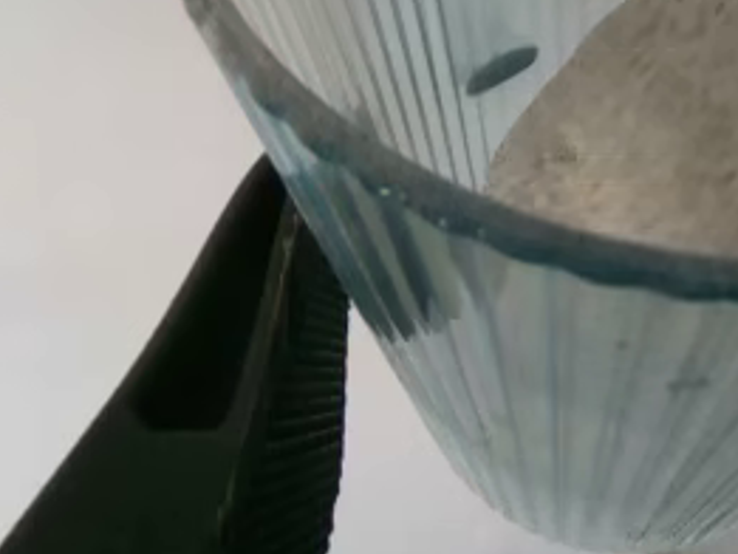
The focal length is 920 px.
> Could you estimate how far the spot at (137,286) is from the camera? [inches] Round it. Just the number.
24
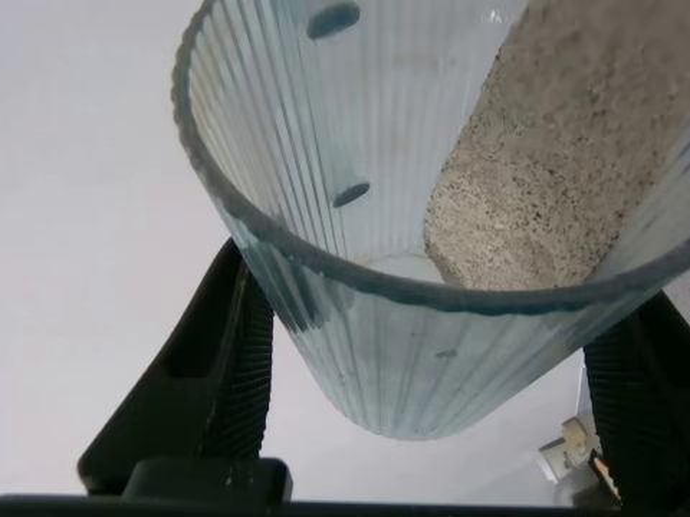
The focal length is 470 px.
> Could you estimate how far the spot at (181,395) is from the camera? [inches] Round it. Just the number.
3
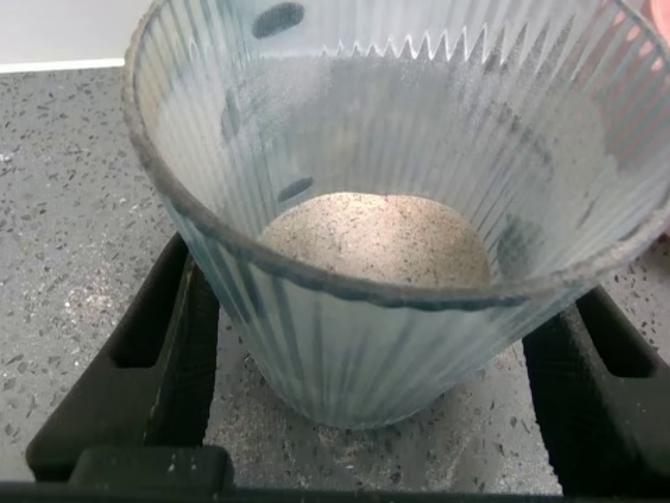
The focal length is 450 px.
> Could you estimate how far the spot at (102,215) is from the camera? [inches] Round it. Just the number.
7
